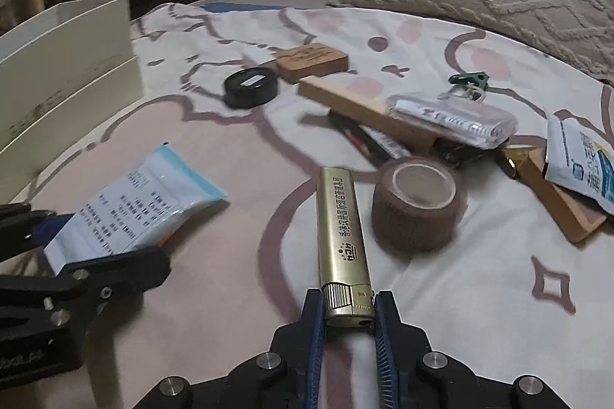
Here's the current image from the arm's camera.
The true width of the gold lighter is 1.9 cm.
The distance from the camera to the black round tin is 23.2 cm.
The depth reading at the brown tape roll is 12.8 cm.
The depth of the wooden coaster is 27.1 cm.
